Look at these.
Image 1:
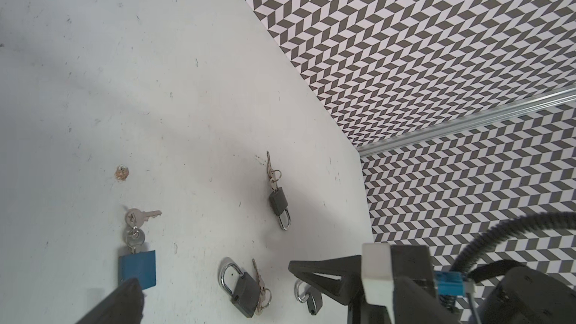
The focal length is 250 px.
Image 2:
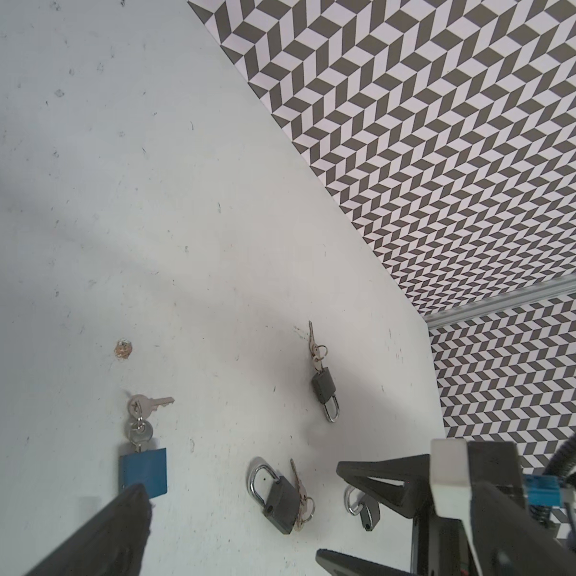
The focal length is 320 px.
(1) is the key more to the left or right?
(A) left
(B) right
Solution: A
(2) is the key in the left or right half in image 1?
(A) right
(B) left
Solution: B
